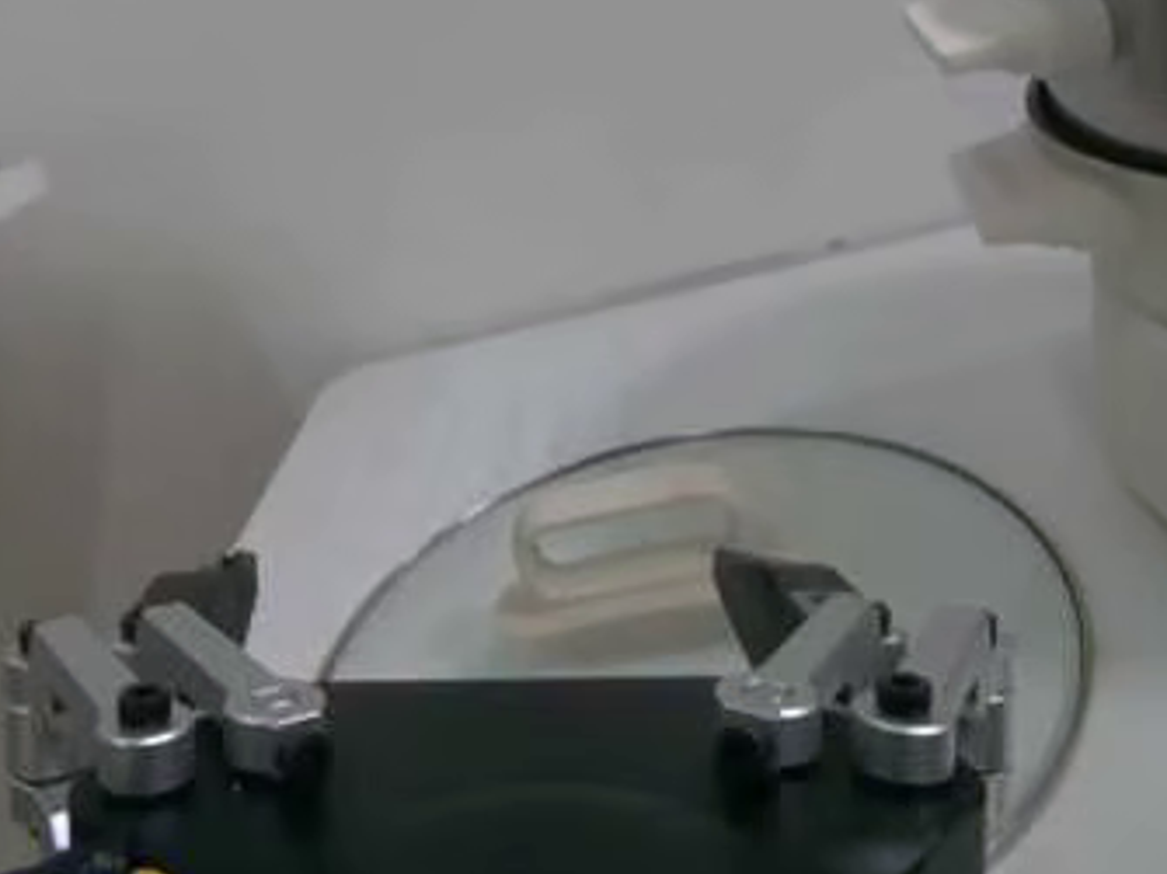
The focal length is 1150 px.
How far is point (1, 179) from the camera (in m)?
0.656
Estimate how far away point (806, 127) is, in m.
0.689
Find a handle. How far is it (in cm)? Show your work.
Position in the image: (1018, 22)
Edges: (907, 17), (1109, 17)
Apparent span = 1109 - 907 = 202 px
Physical span ≈ 6.5 cm
Depth = focal length * physical span / apparent span = 1150 * 6.5 / 202 = 37.0 cm
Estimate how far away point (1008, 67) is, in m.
0.343
